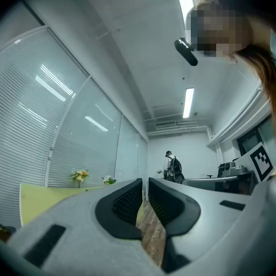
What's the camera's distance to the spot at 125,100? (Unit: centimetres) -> about 215.5 cm
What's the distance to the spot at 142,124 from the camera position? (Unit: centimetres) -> about 342.3 cm
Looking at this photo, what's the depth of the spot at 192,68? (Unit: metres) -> about 1.506 m
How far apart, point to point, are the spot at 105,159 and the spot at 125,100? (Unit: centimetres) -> about 165.8 cm
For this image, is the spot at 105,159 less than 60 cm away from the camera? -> no
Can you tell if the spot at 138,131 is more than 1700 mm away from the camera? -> yes
